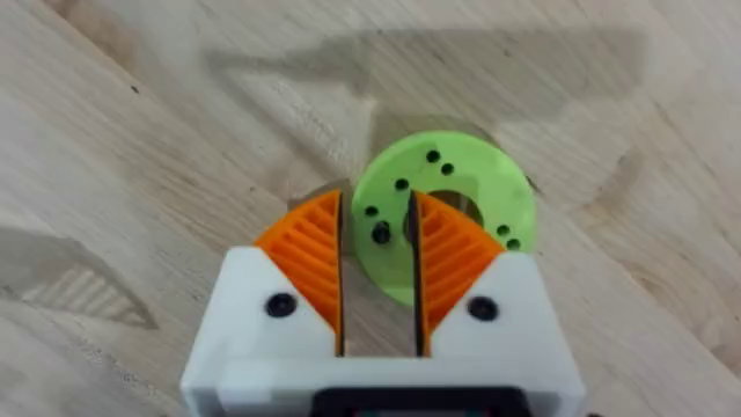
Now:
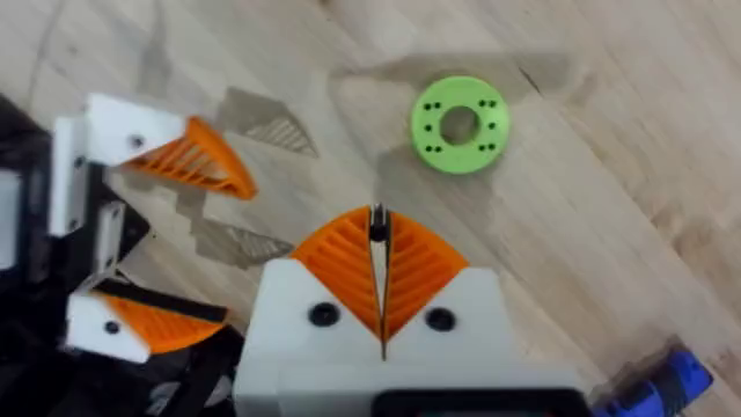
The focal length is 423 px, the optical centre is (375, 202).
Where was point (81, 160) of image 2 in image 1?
out of view
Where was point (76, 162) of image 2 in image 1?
out of view
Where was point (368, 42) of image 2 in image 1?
[216, 123]
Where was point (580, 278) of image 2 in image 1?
out of view
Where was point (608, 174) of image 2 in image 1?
[671, 318]
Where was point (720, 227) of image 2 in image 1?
out of view
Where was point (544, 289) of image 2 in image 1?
out of view
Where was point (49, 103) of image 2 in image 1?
out of view
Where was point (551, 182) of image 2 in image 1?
[573, 339]
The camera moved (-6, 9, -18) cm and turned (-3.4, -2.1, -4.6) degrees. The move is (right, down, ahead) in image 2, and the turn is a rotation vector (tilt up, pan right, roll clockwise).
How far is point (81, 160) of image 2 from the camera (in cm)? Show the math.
In image 1: out of view, so can't triangulate
Estimated depth ≈ 24.3 cm
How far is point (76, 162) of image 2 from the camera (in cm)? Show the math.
In image 1: out of view, so can't triangulate
Estimated depth ≈ 23.8 cm
